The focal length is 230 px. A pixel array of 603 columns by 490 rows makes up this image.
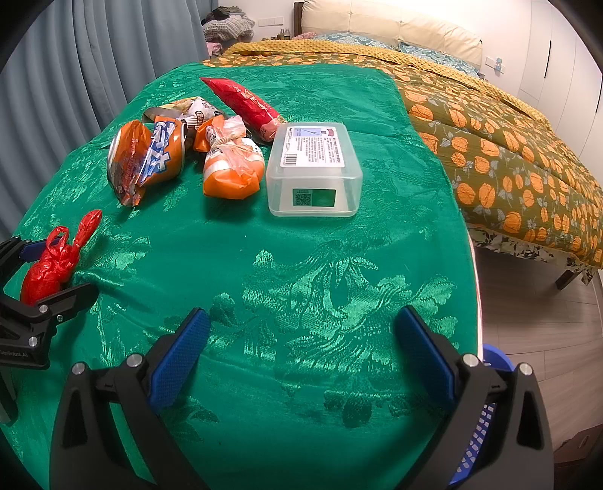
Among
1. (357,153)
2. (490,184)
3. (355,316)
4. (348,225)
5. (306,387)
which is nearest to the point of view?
(306,387)

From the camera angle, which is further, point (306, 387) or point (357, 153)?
point (357, 153)

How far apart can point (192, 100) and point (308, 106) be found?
16.2 cm

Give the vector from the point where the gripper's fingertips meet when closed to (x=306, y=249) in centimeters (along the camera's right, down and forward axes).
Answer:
(0.2, -3.6, 0.6)

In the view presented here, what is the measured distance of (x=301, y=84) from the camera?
1.148ft

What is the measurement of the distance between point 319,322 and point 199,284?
69 millimetres

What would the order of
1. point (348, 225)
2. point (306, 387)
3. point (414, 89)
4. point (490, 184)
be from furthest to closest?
point (414, 89), point (490, 184), point (348, 225), point (306, 387)

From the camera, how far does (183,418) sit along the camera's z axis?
7.6cm

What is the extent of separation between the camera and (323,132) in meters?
0.166

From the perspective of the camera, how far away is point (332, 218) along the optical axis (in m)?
0.150

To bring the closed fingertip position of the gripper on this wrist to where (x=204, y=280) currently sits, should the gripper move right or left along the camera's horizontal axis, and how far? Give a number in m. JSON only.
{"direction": "left", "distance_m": 0.056}

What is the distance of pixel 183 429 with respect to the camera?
7.3cm

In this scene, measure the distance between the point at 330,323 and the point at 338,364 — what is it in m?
0.021

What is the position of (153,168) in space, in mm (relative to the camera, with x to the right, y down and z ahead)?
(-118, -65, 151)

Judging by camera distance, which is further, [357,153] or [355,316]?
[357,153]

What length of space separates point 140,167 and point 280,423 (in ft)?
0.648

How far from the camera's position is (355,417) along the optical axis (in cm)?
7.8

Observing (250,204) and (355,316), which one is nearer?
(355,316)

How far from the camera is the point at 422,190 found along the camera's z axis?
0.164m

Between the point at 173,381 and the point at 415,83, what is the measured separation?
745mm

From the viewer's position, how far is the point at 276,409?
0.271 feet

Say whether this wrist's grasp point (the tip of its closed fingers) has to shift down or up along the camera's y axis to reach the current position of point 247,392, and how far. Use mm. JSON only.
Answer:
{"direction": "down", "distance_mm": 27}

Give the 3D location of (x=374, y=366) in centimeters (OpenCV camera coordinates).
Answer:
(3.3, 5.3, 9.3)

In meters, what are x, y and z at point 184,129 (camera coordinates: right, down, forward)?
(-0.100, -0.103, 0.162)

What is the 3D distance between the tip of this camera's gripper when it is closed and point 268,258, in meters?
0.037

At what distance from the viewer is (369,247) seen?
134 millimetres

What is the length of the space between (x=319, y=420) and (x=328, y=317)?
5.0 centimetres
